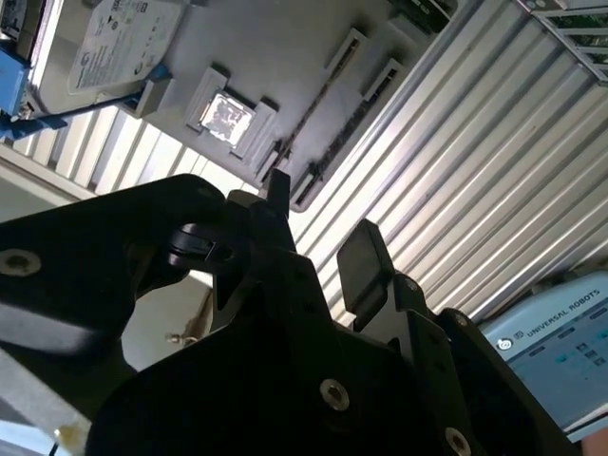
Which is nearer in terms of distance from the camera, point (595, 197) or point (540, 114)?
point (540, 114)

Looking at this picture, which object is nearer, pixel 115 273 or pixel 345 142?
pixel 115 273

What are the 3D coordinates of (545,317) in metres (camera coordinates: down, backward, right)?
(0.092, -0.381, 0.248)

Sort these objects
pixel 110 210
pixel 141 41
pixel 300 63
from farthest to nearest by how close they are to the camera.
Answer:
pixel 300 63, pixel 141 41, pixel 110 210

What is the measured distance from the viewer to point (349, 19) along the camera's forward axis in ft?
0.925

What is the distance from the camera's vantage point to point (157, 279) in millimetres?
94

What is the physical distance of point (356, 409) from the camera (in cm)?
6.3

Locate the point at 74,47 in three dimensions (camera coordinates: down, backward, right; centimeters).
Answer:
(-8.9, -18.5, -11.4)

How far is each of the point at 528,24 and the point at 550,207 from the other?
6.61 inches

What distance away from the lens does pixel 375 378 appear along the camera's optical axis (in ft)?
0.258

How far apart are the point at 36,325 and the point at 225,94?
27.3 cm

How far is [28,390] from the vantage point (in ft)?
0.197

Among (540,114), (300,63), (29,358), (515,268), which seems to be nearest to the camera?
(29,358)

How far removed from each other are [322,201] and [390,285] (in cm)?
24.9

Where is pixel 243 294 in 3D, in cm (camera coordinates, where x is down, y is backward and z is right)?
(1.7, -9.7, -1.5)

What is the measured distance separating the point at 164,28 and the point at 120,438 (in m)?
0.282

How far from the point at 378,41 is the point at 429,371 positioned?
0.275m

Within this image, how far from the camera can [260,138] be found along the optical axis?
323mm

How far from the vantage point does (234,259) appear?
0.104 metres

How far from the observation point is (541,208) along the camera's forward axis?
0.360m

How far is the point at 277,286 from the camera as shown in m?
0.085

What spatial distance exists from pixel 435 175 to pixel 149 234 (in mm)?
310

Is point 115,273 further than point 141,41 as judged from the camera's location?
No
